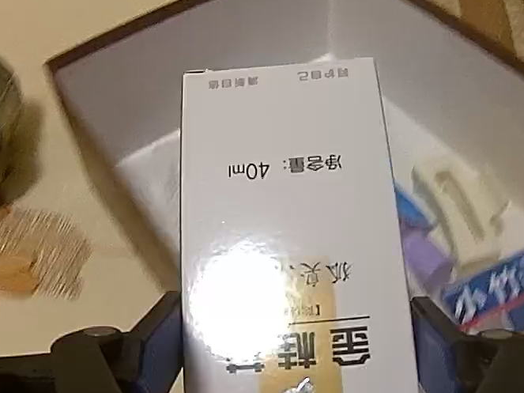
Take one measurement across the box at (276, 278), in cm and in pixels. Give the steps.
Actual size ≈ 5.5 cm
Edges: (181, 287), (403, 268)
Size in pixels = √((403 - 181)² + (287 - 268)²) = 223 px
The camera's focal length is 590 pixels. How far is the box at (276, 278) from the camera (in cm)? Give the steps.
Distance from the camera = focal length · actual size / size in pixels = 590 · 5.5 / 223 = 14.6 cm
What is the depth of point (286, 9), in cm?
47.0
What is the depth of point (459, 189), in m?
0.40
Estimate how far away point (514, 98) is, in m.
0.37
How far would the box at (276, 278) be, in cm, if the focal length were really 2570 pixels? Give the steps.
Distance from the camera = focal length · actual size / size in pixels = 2570 · 5.5 / 223 = 63.4 cm
